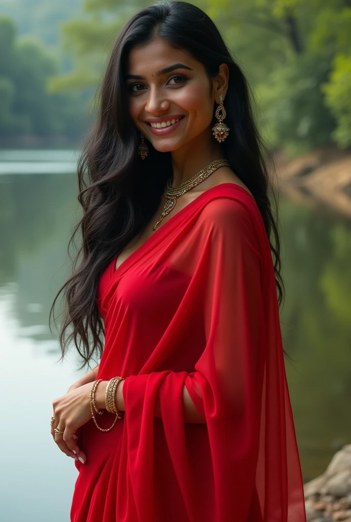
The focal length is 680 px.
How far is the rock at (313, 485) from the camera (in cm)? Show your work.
Endpoints: (304, 493), (326, 481)
Real size ≈ 10.3 cm
Apparent size = √((326 - 304)² + (493 - 481)²) = 25 px
Depth = focal length · real size / apparent size = 680 · 10.3 / 25 = 280.2 cm
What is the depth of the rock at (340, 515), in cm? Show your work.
Endpoints: (332, 516), (350, 515)
Real size ≈ 6.8 cm
Apparent size = √((350 - 332)² + (516 - 515)²) = 18 px
Depth = focal length · real size / apparent size = 680 · 6.8 / 18 = 256.9 cm
